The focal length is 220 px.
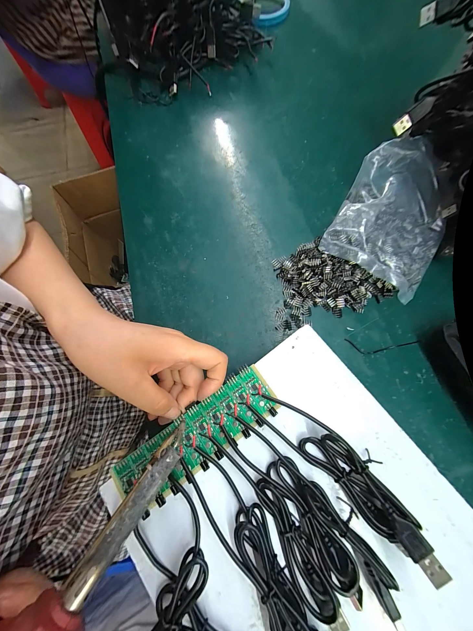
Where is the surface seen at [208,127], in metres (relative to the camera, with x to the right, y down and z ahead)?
(-0.040, -0.272, 0.315)

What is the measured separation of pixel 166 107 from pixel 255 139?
146 millimetres

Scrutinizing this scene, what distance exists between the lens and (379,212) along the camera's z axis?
0.26m

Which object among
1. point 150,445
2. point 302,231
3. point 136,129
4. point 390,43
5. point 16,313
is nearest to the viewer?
point 16,313

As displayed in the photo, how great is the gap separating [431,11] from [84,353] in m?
0.46

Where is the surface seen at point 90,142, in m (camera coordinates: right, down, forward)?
(-0.541, -0.642, 0.802)

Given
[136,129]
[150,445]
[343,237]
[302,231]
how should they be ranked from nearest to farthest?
[150,445] → [343,237] → [302,231] → [136,129]

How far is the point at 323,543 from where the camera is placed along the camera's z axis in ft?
0.50

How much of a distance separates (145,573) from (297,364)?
18.8cm

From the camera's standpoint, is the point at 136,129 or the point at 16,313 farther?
the point at 136,129

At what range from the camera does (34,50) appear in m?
0.55

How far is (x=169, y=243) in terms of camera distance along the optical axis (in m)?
0.27

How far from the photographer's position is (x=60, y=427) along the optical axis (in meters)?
0.16

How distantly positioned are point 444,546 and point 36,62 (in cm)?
117.5

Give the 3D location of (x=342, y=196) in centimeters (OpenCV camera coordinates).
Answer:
(13.7, -15.4, 28.4)

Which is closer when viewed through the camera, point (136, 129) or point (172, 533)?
point (172, 533)

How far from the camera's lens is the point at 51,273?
0.19 metres

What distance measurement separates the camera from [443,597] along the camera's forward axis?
15.2cm

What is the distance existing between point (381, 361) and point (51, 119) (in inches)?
72.28

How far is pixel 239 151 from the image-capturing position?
0.998ft

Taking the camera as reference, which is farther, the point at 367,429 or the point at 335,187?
the point at 335,187

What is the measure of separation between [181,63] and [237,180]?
21.3 cm

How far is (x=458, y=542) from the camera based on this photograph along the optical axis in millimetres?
161
